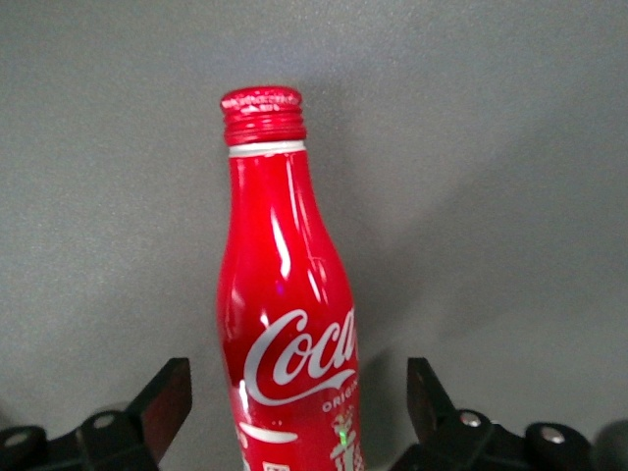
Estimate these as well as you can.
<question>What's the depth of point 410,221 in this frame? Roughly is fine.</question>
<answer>around 16 cm</answer>
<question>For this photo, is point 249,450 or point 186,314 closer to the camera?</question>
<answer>point 249,450</answer>
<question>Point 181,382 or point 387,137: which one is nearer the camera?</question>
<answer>point 181,382</answer>
